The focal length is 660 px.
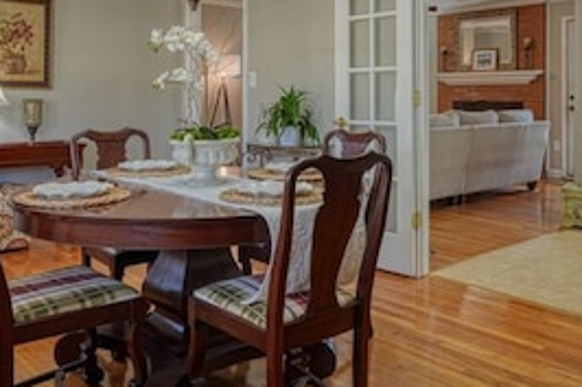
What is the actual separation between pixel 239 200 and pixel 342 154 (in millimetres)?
965

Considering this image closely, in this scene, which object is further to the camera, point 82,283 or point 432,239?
point 432,239

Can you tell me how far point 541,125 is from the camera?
286 inches

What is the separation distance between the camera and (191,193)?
2.47m

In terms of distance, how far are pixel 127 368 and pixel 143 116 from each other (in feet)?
10.5

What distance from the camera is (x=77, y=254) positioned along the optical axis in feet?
15.7

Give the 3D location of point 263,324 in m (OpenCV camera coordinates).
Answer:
(-0.08, 0.38, 2.06)

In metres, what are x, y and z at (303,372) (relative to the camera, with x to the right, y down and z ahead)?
(0.05, 0.65, 2.59)

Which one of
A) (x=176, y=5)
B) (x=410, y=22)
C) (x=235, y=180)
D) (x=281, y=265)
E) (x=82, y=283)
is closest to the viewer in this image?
(x=281, y=265)

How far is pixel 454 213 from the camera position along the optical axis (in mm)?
6146

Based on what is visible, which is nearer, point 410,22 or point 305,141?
point 410,22

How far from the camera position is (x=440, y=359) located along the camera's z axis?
9.52 ft

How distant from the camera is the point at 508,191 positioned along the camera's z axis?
7361 mm

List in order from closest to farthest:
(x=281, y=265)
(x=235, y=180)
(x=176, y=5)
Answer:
(x=281, y=265) → (x=235, y=180) → (x=176, y=5)

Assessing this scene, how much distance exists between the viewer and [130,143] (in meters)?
5.55

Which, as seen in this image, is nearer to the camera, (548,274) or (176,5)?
(548,274)

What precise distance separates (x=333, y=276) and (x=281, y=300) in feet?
0.74

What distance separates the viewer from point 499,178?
6.89m

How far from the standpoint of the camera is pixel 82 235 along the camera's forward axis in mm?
2075

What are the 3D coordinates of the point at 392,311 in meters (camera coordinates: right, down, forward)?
(0.52, 0.58, 3.51)

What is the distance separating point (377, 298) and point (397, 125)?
1.04 m

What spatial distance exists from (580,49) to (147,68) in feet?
12.7

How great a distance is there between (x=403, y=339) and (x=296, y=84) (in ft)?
7.16
